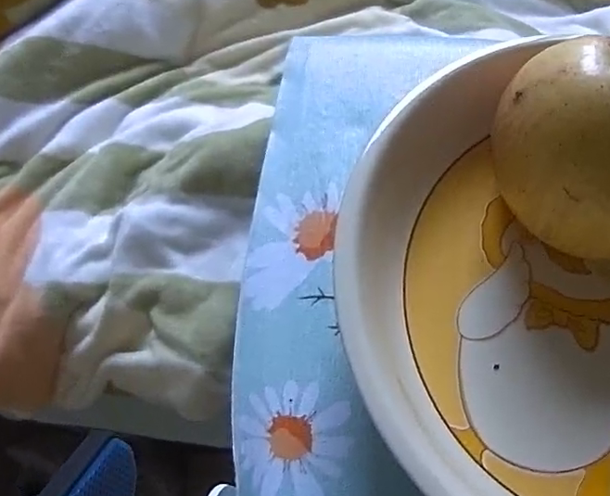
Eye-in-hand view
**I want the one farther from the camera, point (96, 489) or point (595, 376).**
point (595, 376)

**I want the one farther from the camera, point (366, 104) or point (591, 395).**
point (366, 104)

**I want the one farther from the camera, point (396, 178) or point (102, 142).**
point (102, 142)

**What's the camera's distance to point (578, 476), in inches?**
5.6

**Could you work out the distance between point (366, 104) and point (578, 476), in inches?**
6.5

